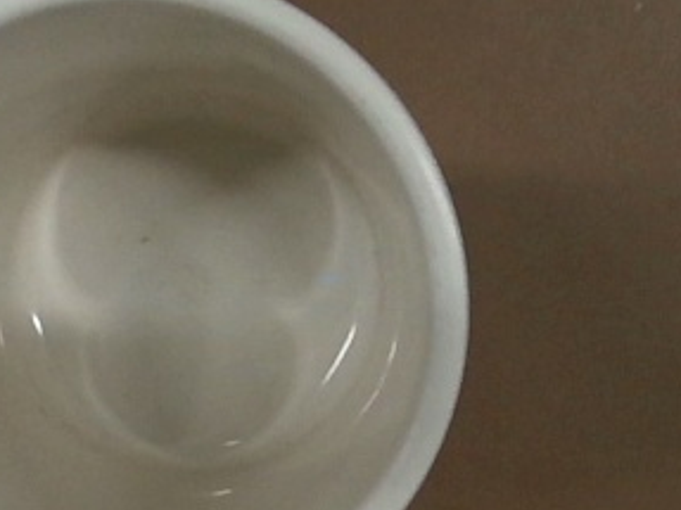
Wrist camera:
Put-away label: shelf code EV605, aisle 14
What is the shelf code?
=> EV605
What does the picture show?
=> A close-up looking down into a white, glossy, round cup or bowl on a plain brown surface.
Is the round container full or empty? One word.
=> Empty
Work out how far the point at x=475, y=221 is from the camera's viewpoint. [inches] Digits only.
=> 10.4
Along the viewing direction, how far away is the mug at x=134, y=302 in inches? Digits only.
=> 8.2
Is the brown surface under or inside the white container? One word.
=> Under
